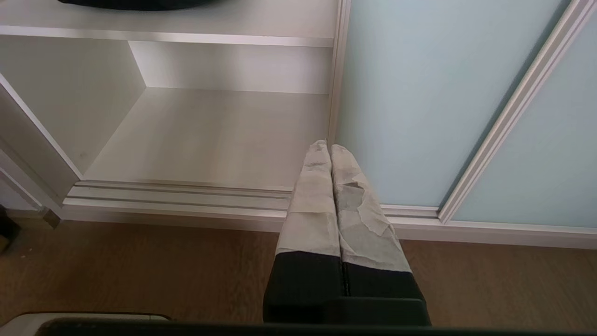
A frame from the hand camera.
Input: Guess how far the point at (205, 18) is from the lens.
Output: 23.6 inches
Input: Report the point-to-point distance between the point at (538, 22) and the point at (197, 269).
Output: 34.1 inches
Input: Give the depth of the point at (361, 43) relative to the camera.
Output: 19.1 inches
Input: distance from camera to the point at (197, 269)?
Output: 31.6 inches
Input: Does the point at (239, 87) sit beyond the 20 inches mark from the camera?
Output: yep
